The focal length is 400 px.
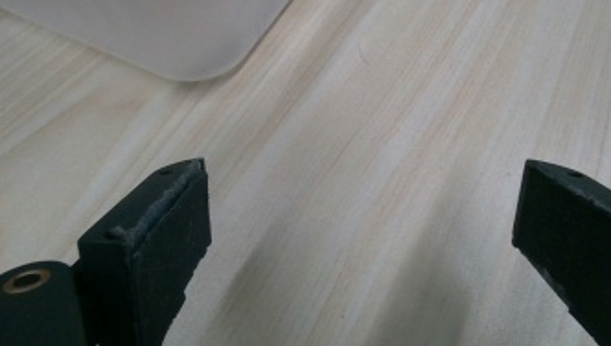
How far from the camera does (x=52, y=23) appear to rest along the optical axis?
15.4cm

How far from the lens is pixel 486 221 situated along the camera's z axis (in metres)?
0.126

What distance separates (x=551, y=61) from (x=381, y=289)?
0.117 metres

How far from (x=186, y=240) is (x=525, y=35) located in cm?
15.8

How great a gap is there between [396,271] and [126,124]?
0.107 meters

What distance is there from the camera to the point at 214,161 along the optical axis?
0.458ft

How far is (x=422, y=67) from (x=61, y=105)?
5.42 inches

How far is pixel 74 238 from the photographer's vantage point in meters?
0.129

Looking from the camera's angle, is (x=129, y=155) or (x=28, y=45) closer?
(x=129, y=155)

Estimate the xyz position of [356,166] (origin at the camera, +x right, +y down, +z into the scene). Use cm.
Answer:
(1.8, -0.2, 13.7)

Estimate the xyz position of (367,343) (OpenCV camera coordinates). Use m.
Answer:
(0.017, 0.048, 0.113)

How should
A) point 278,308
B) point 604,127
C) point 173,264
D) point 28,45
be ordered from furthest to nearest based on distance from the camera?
point 28,45 > point 604,127 > point 278,308 > point 173,264

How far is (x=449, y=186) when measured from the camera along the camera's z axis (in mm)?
132

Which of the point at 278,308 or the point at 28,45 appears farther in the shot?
the point at 28,45

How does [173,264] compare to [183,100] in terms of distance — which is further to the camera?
[183,100]

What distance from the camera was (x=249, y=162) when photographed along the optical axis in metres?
0.139

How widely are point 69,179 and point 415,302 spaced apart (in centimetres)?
11.9

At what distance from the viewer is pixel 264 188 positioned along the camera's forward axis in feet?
0.441

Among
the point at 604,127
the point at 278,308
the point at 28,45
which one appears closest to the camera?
the point at 278,308

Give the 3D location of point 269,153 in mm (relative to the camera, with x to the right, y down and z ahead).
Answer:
(-12, -7, 140)

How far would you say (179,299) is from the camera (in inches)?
3.22

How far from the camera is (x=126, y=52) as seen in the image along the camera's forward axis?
14.4 centimetres

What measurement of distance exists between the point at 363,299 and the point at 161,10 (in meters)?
0.099
